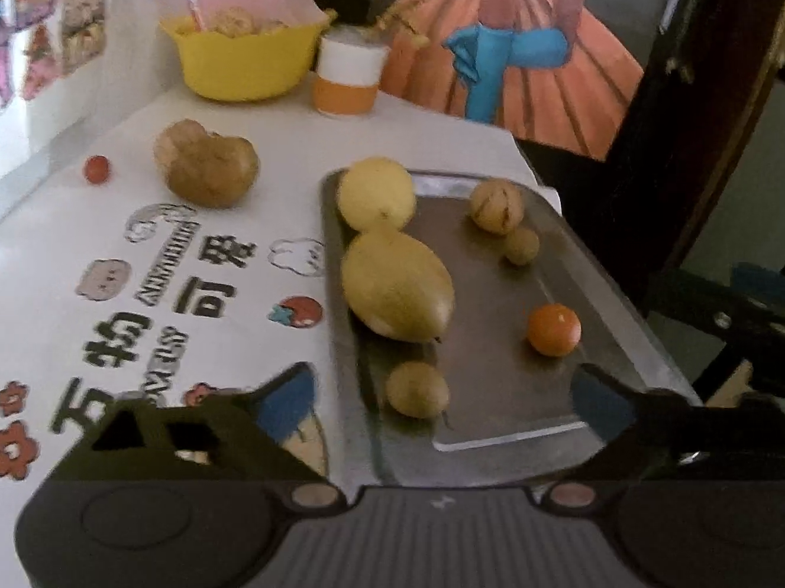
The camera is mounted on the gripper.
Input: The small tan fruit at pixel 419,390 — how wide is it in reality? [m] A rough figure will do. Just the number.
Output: 0.03
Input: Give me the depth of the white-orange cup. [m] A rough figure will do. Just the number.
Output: 0.47
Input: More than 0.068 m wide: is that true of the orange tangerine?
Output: nope
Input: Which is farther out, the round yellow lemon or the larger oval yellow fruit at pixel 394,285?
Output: round yellow lemon
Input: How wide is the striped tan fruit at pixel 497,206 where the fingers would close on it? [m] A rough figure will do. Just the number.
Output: 0.05
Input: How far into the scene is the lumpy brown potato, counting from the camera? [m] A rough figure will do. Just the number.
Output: 0.26
